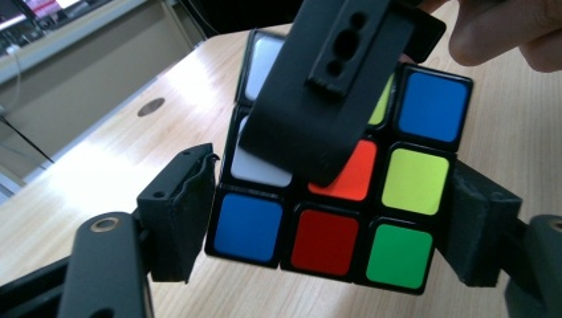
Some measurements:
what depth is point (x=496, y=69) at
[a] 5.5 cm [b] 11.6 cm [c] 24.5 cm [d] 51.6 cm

[c] 24.5 cm

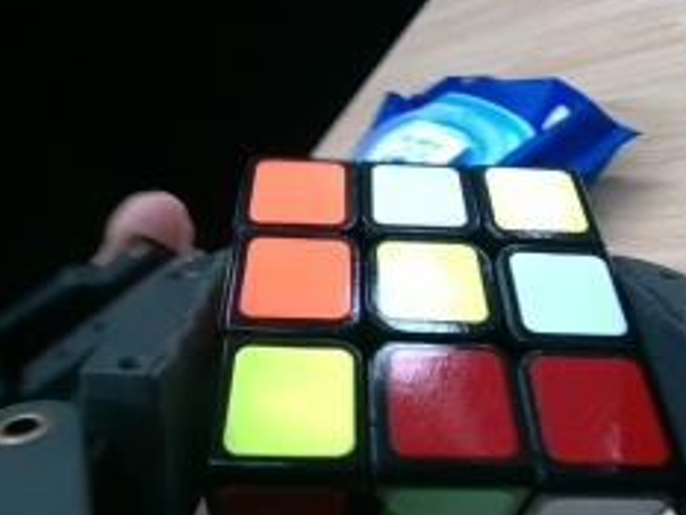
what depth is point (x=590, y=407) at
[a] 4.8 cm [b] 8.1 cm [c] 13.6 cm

[b] 8.1 cm

